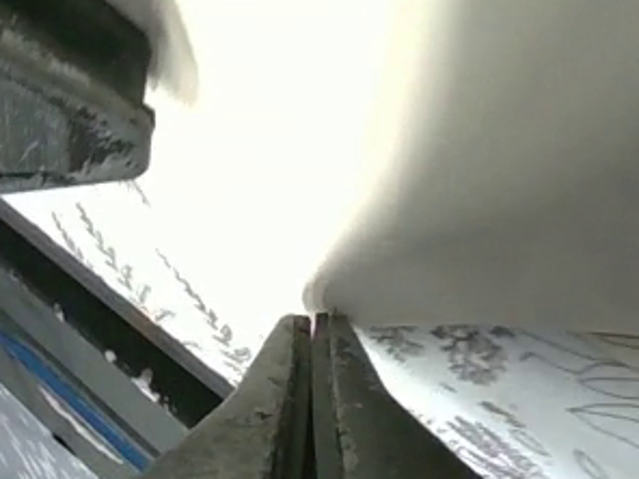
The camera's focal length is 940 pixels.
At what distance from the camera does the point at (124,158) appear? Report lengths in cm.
13.5 cm
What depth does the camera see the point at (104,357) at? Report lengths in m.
0.270 m
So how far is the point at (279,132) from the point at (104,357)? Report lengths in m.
0.156 m
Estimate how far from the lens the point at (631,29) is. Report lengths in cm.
8.1 cm
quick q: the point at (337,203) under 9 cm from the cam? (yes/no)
No
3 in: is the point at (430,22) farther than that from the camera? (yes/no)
Yes
